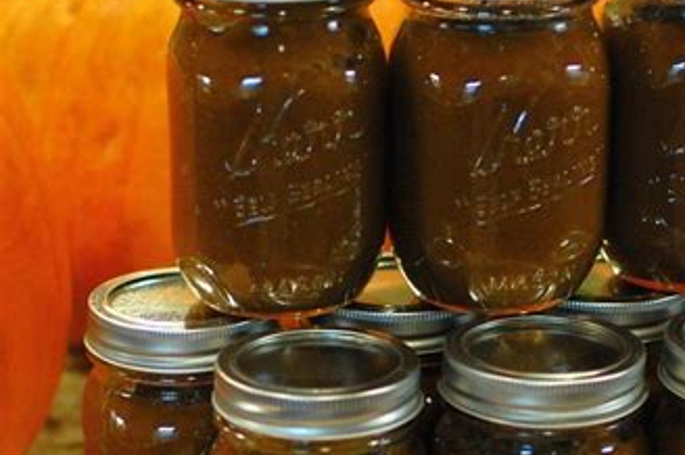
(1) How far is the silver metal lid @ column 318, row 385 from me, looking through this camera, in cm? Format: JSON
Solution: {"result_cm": 94.5}
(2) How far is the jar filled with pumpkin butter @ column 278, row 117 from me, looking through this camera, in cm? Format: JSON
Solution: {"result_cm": 92.9}
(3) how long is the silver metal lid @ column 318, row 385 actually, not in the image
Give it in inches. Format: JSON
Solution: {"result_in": 2.8}
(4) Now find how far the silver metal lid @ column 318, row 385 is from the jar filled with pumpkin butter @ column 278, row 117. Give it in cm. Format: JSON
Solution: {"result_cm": 9.5}
